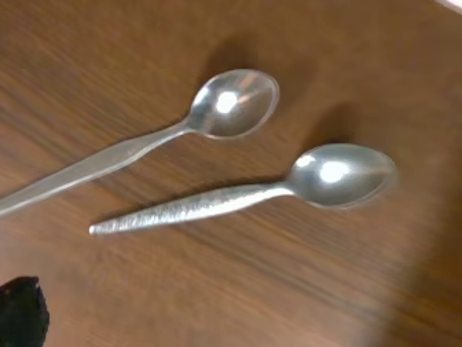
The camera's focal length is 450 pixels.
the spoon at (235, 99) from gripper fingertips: 0.110 meters
